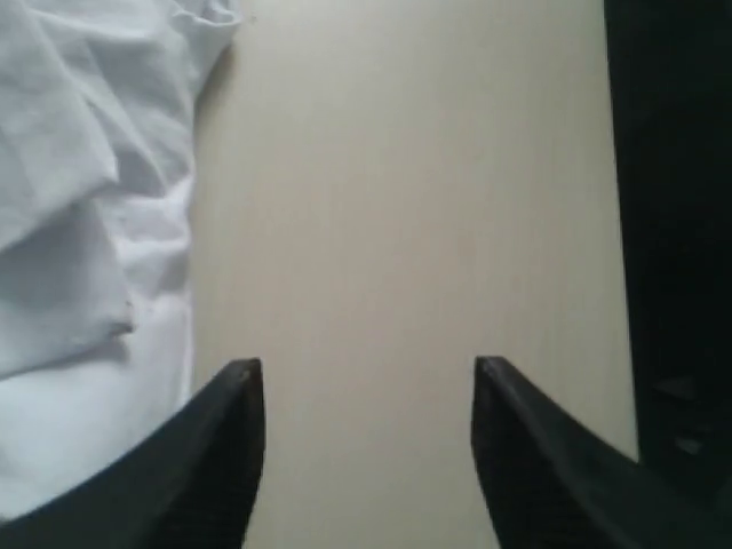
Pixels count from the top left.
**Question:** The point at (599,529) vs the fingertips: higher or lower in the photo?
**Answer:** lower

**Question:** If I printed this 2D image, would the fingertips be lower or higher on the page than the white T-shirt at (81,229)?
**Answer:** lower

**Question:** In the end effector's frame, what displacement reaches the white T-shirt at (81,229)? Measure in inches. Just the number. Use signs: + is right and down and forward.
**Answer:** -3, -1, 2

